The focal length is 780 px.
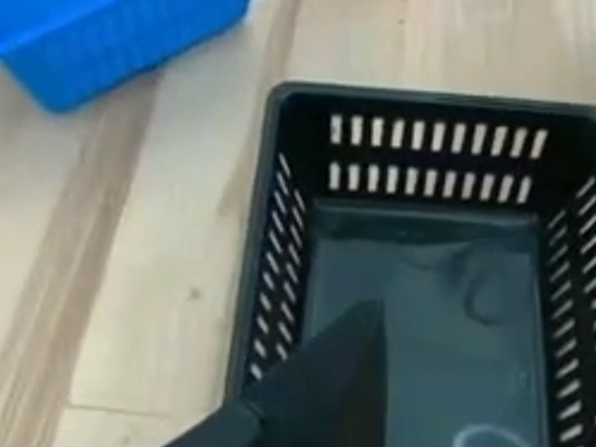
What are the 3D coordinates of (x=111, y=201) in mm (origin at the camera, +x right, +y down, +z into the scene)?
(-65, -8, 291)

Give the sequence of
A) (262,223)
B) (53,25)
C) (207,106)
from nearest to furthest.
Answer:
1. (262,223)
2. (53,25)
3. (207,106)

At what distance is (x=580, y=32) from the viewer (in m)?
0.321

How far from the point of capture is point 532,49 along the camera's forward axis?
1.040 ft

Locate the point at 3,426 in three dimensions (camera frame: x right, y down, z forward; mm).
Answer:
(-88, 62, 256)

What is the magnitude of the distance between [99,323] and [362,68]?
0.140 meters

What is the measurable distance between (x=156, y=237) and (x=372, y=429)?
20.2cm

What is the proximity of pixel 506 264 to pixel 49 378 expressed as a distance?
156mm

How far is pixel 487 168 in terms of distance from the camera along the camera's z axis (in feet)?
0.860

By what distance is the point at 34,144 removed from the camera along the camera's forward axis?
0.995 ft

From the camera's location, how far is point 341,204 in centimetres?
28.4

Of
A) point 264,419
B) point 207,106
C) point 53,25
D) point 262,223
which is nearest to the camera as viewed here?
point 264,419

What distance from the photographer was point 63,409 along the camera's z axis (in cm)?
25.7

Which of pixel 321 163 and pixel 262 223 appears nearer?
pixel 262 223

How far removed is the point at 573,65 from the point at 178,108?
0.532 ft

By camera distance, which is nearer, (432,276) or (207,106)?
(432,276)

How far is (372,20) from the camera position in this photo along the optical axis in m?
0.326

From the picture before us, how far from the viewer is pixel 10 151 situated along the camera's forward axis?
302 millimetres

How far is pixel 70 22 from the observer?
0.259m

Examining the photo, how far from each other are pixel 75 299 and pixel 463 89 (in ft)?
0.540

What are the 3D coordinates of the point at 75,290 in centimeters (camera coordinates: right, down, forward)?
(-7.3, 2.2, 27.5)

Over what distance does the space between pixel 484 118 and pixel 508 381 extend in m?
0.088

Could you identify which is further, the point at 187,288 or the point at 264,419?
the point at 187,288
